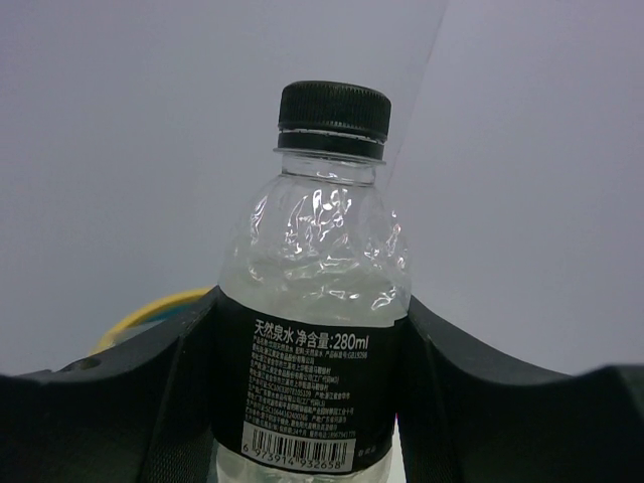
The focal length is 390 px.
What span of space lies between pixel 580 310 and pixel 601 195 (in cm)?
18.4

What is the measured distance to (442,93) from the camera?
0.677 metres

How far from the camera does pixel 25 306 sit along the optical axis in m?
0.386

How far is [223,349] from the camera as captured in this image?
0.112 metres

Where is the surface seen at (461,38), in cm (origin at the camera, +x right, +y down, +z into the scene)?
(21.7, -33.6, 63.4)

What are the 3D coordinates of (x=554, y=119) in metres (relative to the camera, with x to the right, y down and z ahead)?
(0.338, -0.187, 0.579)

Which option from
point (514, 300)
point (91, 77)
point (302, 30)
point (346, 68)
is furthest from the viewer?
point (514, 300)

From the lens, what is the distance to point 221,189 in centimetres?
47.4

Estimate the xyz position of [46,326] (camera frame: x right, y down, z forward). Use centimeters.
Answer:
(-29.6, 8.6, 40.7)

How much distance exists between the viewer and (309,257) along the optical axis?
107mm

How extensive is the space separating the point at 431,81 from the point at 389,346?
0.677m

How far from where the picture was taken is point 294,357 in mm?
102

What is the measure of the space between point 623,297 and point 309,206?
64.7 centimetres

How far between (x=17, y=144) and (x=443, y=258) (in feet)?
2.155

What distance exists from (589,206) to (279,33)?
49.7 centimetres

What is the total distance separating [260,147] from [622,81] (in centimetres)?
48.9

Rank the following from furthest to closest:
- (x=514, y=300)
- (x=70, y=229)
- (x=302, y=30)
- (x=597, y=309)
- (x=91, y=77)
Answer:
(x=514, y=300)
(x=597, y=309)
(x=302, y=30)
(x=70, y=229)
(x=91, y=77)

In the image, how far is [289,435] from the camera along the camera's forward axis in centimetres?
10.5

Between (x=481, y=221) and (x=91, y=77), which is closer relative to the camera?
(x=91, y=77)

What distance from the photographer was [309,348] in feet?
0.332

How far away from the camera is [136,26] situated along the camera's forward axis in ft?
1.200

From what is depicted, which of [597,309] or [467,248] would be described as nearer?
[597,309]
